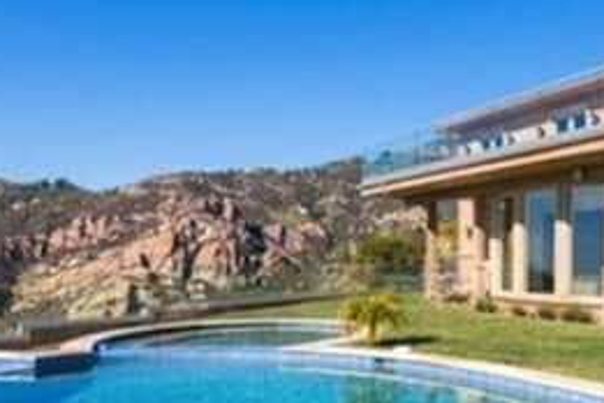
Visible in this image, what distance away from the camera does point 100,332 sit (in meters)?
19.8

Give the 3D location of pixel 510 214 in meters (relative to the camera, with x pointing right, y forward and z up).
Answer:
(6.52, 21.17, -0.37)

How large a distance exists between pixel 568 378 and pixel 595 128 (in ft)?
24.7

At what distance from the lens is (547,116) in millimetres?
23256

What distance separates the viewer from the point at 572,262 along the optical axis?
60.5 ft

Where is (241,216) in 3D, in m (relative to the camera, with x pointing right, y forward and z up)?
(-3.87, 52.87, -1.22)

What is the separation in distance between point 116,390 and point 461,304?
1397 centimetres

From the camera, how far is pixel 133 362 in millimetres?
16240

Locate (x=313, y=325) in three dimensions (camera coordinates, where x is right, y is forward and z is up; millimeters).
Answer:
(419, 20243, -3557)

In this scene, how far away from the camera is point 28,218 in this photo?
56987 millimetres

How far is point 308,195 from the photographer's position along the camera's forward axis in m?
59.6

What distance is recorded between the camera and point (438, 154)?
2239 cm

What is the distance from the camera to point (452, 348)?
13.6m

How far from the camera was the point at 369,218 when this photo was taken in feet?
177
